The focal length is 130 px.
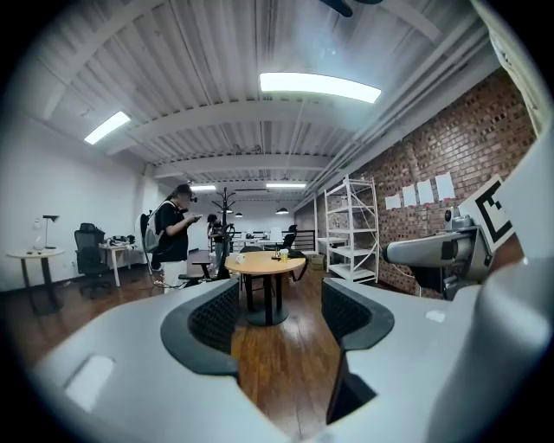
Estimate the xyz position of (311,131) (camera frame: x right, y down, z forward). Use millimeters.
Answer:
(648, -1690, 2264)

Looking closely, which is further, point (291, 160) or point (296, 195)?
point (296, 195)

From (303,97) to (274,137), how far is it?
3.566 feet

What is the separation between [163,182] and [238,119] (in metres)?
3.714

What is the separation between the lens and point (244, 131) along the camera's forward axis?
2.255m

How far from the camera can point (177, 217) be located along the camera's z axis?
3.688 ft

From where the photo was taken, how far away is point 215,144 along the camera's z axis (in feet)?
8.468

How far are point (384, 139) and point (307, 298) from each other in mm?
2905

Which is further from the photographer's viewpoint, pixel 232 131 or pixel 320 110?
pixel 232 131

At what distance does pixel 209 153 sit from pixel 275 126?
1.852 m

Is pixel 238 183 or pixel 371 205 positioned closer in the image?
pixel 371 205

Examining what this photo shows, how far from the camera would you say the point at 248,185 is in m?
4.959

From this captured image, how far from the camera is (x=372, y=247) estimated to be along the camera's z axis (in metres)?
1.965

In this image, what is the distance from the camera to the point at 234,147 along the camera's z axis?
275.6 centimetres

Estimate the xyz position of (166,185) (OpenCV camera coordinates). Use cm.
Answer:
(-378.4, -106.0, 358.0)

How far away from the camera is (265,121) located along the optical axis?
2.013 meters

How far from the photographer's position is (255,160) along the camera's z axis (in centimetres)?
308.7

